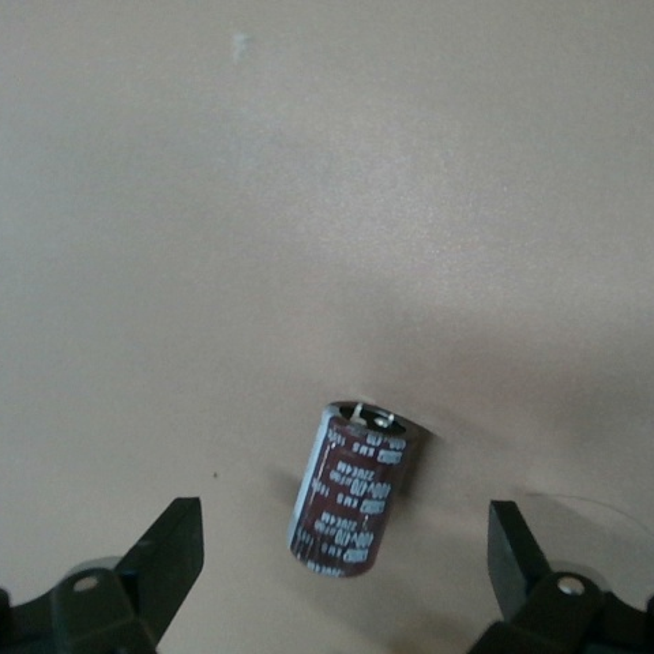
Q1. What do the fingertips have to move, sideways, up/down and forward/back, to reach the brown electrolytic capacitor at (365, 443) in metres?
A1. 0.007 m right, 0.032 m up and 0.010 m back in the gripper frame.

